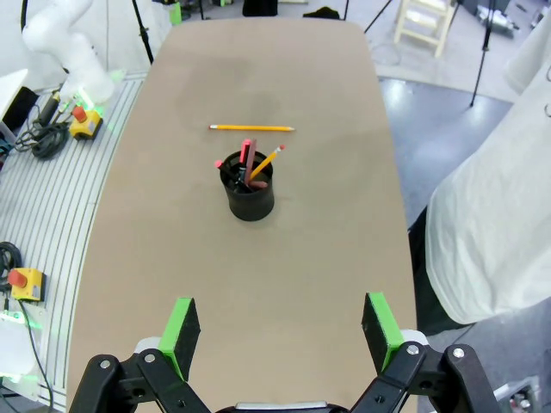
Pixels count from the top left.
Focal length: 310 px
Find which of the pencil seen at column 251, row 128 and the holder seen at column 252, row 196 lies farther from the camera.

The pencil is further away.

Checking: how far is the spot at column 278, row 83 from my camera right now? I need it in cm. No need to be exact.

70 centimeters or so.

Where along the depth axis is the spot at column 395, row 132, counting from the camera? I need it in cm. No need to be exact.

Maybe 185 centimeters.

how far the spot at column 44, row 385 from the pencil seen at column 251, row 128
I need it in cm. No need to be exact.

Around 78 centimeters, point to point.

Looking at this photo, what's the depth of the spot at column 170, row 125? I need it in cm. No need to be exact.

The depth is 65 centimeters.

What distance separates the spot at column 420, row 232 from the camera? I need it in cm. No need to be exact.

I'd estimate 71 centimeters.

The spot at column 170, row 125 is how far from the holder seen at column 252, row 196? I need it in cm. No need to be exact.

Around 32 centimeters, point to point.

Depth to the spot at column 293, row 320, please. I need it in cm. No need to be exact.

Depth: 48 centimeters.

